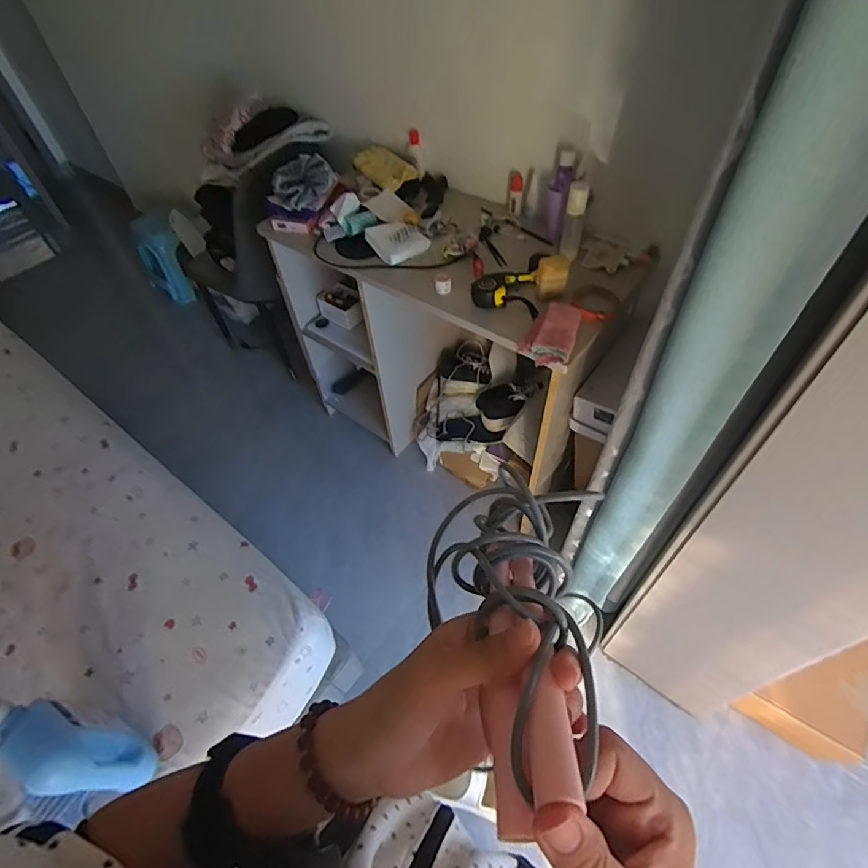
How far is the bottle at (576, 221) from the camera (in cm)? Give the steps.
Edge pixels: (581, 180), (567, 258)
Actual size ≈ 16.6 cm
Apparent size = √((581 − 567)² + (258 − 180)²) = 79 px
Focal length ≈ 500 px
Distance = focal length × actual size ÷ apparent size = 500 × 16.6 ÷ 79 = 105.1 cm
